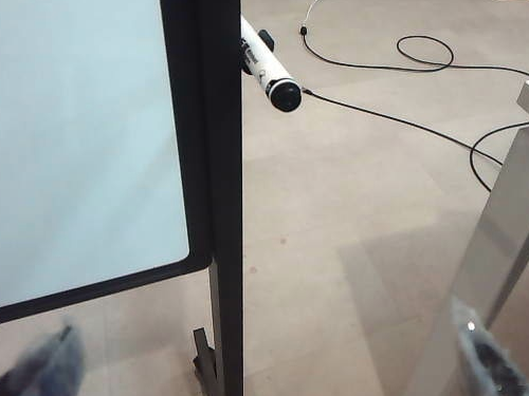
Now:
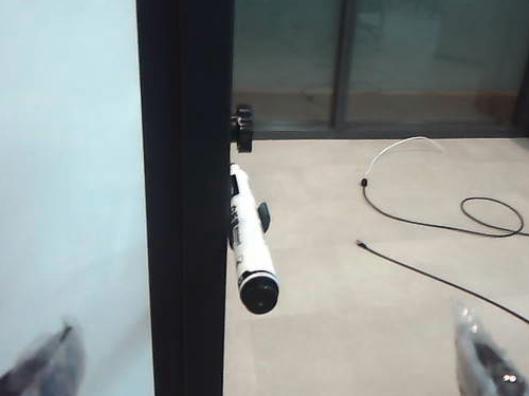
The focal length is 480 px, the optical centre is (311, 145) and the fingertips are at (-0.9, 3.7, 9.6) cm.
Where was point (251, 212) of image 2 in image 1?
[256, 37]
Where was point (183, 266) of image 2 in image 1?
[205, 88]
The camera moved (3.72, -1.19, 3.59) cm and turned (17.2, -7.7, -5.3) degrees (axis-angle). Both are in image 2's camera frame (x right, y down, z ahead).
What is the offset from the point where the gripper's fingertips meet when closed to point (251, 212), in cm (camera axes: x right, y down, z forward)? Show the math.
Match in image 1: (256, 37)
Lens distortion: small
With the camera's turn undone = (256, 37) rotated by (-17.2, 7.7, 5.3) degrees = (325, 182)
Parallax in x = 325 - 251 = 74 px
Pixels from centre = 325 - 311 = 14 px
Depth = (focal length · move right - pixels from centre · move ahead) / parallax = (480 · 3.72 - 14 · 3.59) / 74 = (1785.6 - 50.26) / 74 = 1735.34 / 74 = 23.5 cm
Right of the camera = (x - centre x) · depth / focal length = (251 - 311) · 23.5 / 480 = -2.9 cm
Down from the camera = (y - centre y) · depth / focal length = (212 - 145) · 23.5 / 480 = 3.3 cm
Offset = (right, down, depth) - fingertips = (-2.9, 3.3, 23.5) - (-0.9, 3.7, 9.6) = (-2.0, -0.4, 13.9) cm
Between the fingers? no
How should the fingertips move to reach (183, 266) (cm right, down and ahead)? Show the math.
Match in image 1: (205, 88)
Lens distortion: small
With the camera's turn undone = (205, 88) rotated by (-17.2, 7.7, 5.3) degrees = (270, 227)
Parallax in x = 270 - 183 = 87 px
Pixels from centre = 270 - 311 = -41 px
Depth = (focal length · move right - pixels from centre · move ahead) / parallax = (480 · 3.72 - (-41) · 3.59) / 87 = (1785.6 - (-147.19)) / 87 = 1932.79 / 87 = 22.2 cm
Right of the camera = (x - centre x) · depth / focal length = (183 - 311) · 22.2 / 480 = -5.9 cm
Down from the camera = (y - centre y) · depth / focal length = (266 - 145) · 22.2 / 480 = 5.6 cm
Offset = (right, down, depth) - fingertips = (-5.9, 5.6, 22.2) - (-0.9, 3.7, 9.6) = (-5.0, 1.9, 12.6) cm
Between the fingers? no
